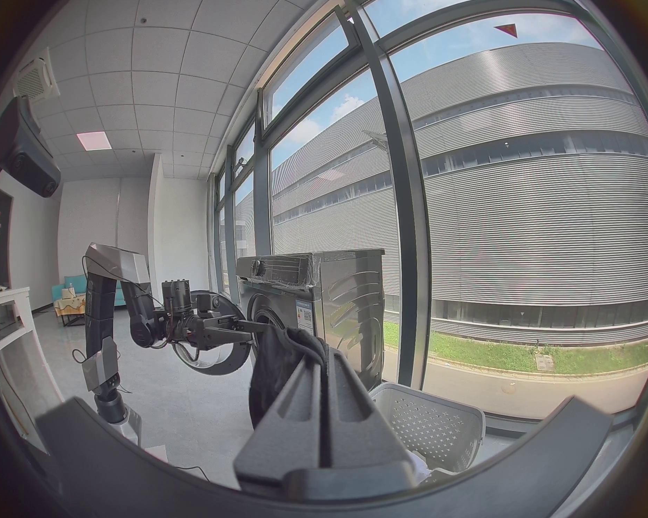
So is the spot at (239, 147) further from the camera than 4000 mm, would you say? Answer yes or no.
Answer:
no
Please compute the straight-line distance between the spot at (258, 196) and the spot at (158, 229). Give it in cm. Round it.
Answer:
350 cm
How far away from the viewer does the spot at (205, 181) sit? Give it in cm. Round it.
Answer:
395 cm
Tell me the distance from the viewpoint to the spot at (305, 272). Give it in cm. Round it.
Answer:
46 cm
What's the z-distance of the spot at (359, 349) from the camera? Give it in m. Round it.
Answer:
0.59 m
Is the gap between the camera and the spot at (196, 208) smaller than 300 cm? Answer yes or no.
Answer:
no
